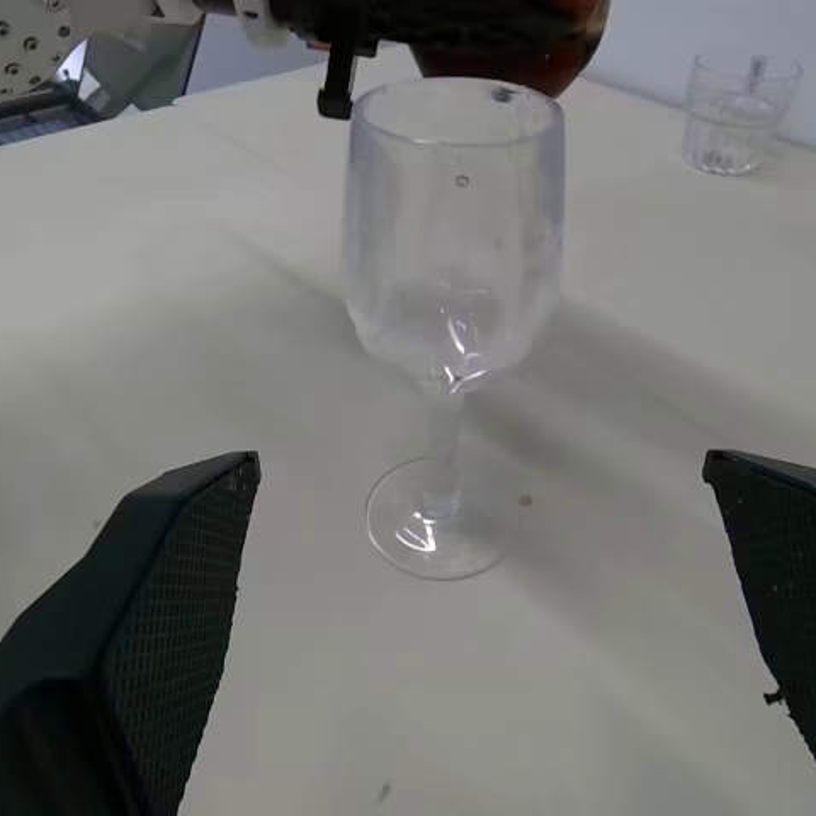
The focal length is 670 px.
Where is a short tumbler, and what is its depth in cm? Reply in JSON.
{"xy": [740, 111], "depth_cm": 52.7}
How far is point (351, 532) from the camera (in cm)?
29.6
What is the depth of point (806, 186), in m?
0.545
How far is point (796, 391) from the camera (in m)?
0.364
